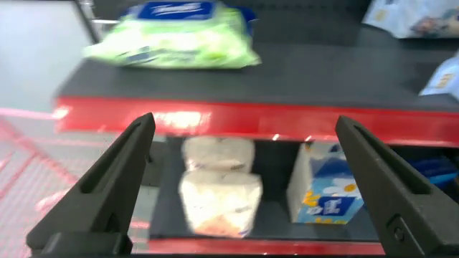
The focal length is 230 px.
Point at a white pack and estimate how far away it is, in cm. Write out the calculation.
Location: (220, 193)
Opposite edges: (182, 200), (257, 206)
Apparent span = √((257 − 182)² + (206 − 200)²) = 75 px
True span ≈ 15.0 cm
Depth = focal length × true span / apparent span = 230 × 15.0 / 75 = 46.0 cm
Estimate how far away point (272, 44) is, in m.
0.345
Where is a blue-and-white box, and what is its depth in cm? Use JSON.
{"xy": [324, 197], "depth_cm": 49.0}
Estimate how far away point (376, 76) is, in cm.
29.0
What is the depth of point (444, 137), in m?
0.250
